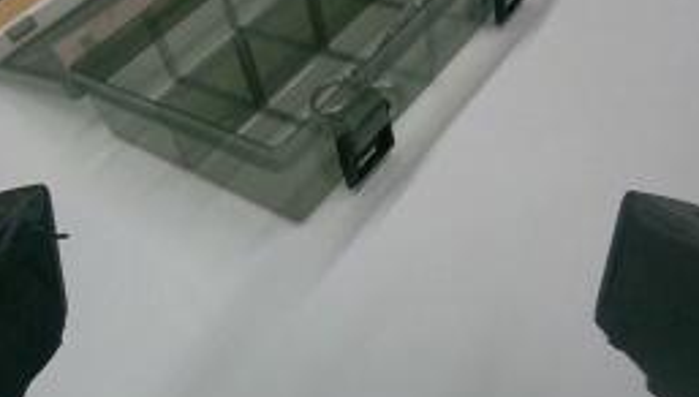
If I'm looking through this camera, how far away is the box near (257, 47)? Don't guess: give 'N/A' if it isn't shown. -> approx. 26.6 cm
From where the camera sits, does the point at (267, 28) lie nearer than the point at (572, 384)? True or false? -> false
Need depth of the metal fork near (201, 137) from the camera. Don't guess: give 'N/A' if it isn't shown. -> N/A
